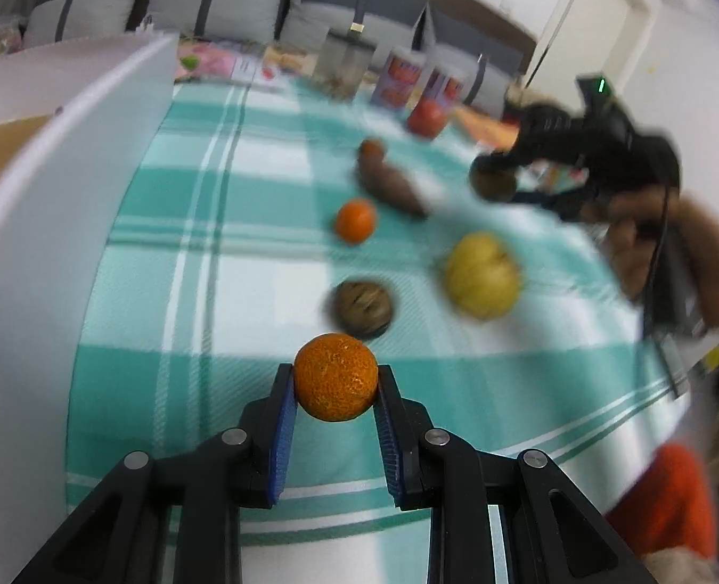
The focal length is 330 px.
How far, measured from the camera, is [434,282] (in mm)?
263

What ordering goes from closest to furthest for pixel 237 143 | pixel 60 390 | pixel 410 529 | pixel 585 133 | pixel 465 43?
pixel 60 390, pixel 410 529, pixel 585 133, pixel 237 143, pixel 465 43

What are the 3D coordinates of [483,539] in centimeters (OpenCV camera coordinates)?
(2.3, 4.4, 4.4)

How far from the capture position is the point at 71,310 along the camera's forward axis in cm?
12.0

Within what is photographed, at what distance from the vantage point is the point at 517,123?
129.7cm

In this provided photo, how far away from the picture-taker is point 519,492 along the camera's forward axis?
0.194 feet

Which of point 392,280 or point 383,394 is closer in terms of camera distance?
point 383,394

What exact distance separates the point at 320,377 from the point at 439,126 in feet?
1.579

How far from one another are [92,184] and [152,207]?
7.3 centimetres

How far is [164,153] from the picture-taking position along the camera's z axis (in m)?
0.251

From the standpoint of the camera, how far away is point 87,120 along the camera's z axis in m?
0.105

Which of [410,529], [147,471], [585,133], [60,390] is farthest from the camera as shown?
[585,133]

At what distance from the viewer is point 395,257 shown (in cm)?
26.4

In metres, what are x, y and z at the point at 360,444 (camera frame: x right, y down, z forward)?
(0.002, 0.080, 0.159)

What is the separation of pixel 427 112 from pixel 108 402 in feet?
1.722

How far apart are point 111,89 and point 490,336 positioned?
12.56 inches

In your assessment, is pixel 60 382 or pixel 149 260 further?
pixel 149 260

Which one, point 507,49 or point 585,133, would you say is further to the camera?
point 507,49

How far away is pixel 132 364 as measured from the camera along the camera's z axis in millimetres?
138

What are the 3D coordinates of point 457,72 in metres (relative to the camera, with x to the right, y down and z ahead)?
(0.192, -0.406, 0.495)

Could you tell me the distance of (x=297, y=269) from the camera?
0.220 metres

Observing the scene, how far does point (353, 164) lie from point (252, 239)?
0.568ft

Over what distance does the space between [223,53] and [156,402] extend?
1.631 ft
